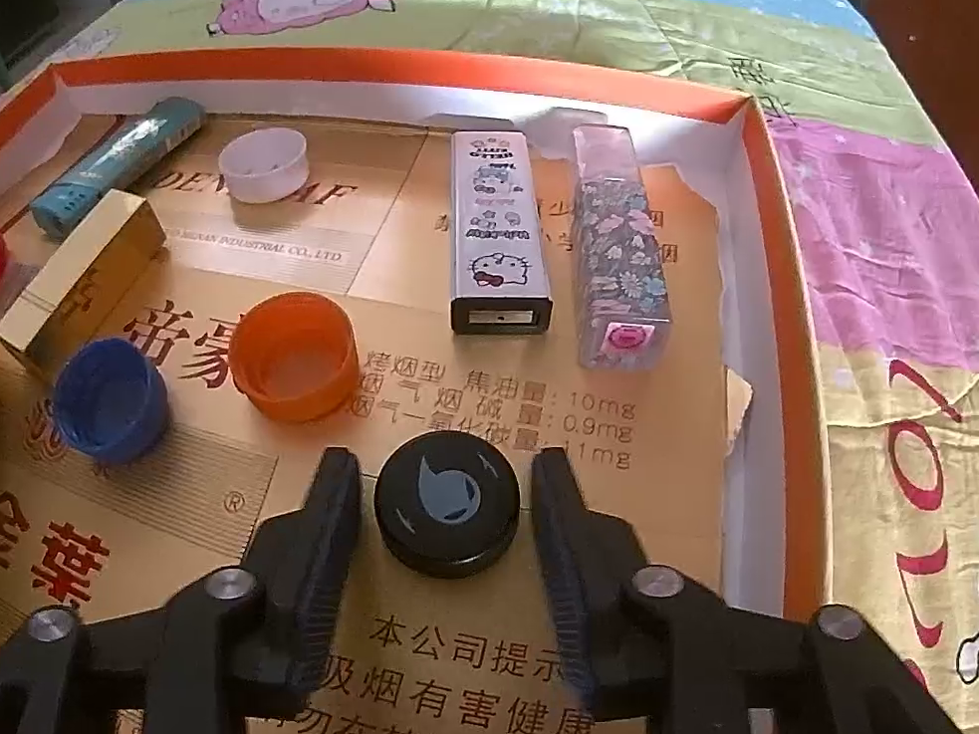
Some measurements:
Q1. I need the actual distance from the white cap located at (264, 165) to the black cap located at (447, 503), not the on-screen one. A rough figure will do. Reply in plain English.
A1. Approximately 13 cm.

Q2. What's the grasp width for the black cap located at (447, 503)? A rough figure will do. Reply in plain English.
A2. Maybe 3 cm.

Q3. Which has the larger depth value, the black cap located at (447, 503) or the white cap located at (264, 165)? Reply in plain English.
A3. I'd go with the white cap.

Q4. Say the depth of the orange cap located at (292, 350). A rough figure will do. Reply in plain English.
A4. Looks like 15 cm.

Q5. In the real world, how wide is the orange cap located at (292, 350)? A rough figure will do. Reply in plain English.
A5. Approximately 3 cm.

